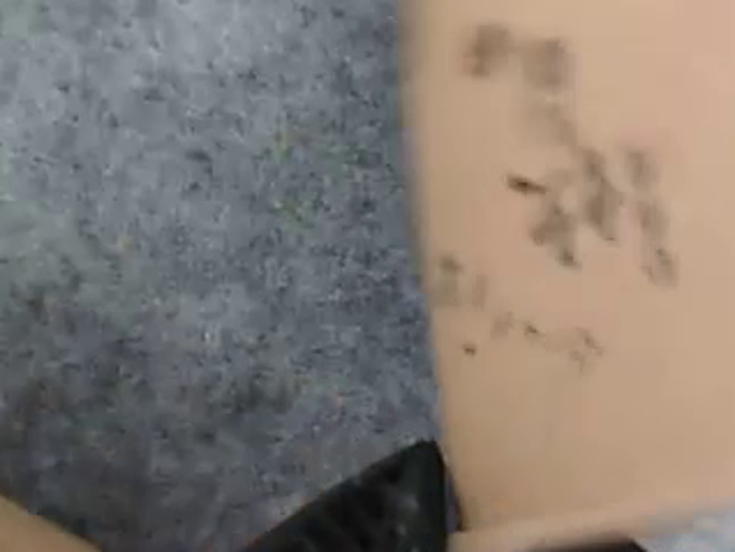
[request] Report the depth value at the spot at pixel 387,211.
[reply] approximately 17.1 cm
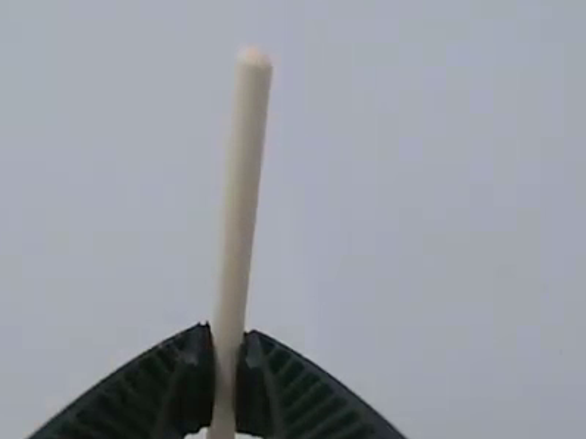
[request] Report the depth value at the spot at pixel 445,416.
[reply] approximately 40.2 cm
